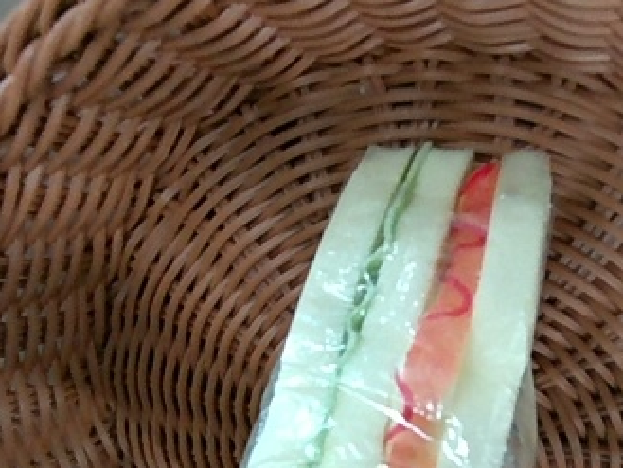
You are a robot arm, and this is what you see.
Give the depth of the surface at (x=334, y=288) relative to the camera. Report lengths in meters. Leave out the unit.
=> 0.150
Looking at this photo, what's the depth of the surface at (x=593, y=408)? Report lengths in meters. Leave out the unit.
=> 0.193
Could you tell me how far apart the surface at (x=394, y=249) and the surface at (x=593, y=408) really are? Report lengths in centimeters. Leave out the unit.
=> 8.8
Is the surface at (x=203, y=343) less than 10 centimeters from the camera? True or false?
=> false
